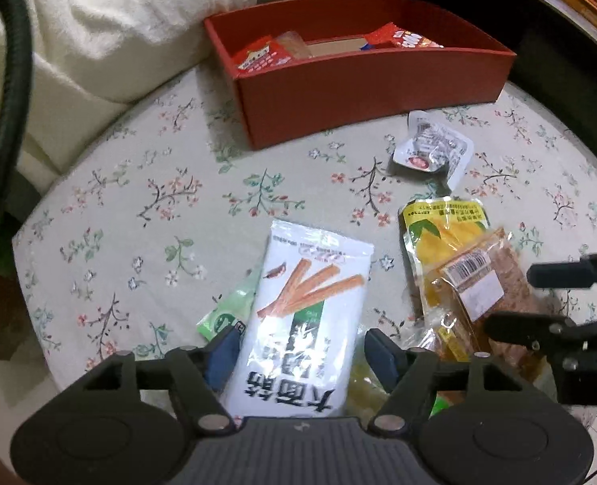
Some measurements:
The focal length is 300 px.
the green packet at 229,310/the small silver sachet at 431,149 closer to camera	The green packet.
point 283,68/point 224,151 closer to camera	Point 283,68.
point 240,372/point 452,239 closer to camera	Point 240,372.
